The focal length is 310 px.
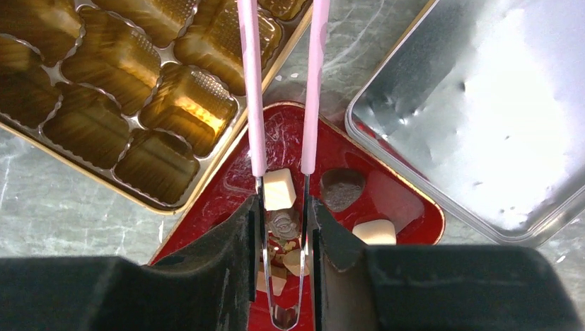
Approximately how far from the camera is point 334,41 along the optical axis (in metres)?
0.20

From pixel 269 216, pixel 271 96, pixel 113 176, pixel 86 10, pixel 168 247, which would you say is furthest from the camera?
pixel 168 247

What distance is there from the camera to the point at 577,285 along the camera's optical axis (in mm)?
267

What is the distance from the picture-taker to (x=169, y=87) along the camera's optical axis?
7.23 inches

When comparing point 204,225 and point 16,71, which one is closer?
point 16,71

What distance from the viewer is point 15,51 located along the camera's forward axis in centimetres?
18.0

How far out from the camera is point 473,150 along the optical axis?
21.8 centimetres

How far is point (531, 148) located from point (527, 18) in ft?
0.29

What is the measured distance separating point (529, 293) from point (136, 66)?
0.22 metres

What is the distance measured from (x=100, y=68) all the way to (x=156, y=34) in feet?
0.15

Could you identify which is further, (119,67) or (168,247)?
(168,247)

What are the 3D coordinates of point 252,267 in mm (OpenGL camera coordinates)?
(-15, -39, -116)

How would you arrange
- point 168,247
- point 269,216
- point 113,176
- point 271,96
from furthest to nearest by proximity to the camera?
point 168,247 > point 269,216 > point 271,96 > point 113,176

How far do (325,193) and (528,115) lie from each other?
15.0 centimetres

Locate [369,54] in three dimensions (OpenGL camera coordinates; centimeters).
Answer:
(5.0, 7.2, -19.7)

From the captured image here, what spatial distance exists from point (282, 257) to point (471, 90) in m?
0.19

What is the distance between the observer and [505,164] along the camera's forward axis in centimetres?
22.2

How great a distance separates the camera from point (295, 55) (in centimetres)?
19.9

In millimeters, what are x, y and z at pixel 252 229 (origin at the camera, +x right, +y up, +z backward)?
(-15, -25, -120)

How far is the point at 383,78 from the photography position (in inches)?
7.90

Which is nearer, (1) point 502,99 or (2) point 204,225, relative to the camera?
(1) point 502,99

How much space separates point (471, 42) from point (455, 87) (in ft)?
0.09

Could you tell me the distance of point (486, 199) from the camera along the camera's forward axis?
23.4cm
